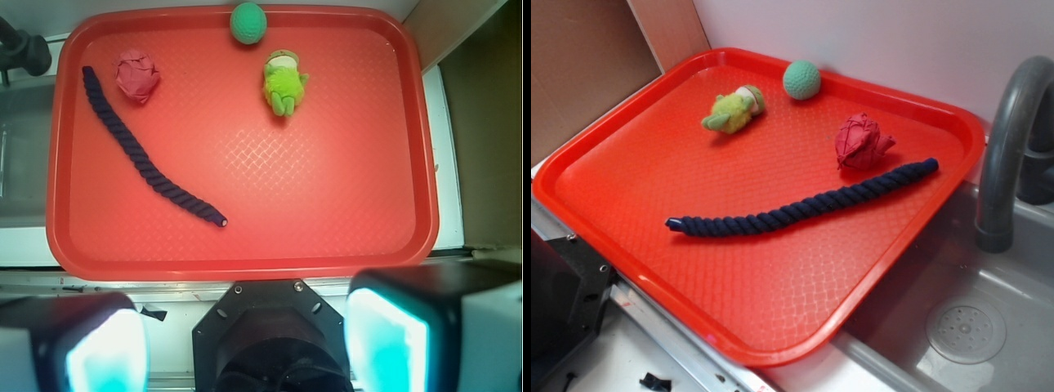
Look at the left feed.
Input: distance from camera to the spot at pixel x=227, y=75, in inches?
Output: approximately 11.6 inches
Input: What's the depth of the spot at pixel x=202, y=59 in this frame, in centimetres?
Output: approximately 29.5 centimetres
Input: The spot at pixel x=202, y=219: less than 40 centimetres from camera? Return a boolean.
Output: true
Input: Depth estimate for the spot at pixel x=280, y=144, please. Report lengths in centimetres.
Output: approximately 28.9 centimetres
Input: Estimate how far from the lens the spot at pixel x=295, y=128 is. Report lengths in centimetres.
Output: approximately 29.1 centimetres
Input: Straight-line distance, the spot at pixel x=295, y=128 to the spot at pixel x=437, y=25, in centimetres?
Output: approximately 18.6 centimetres
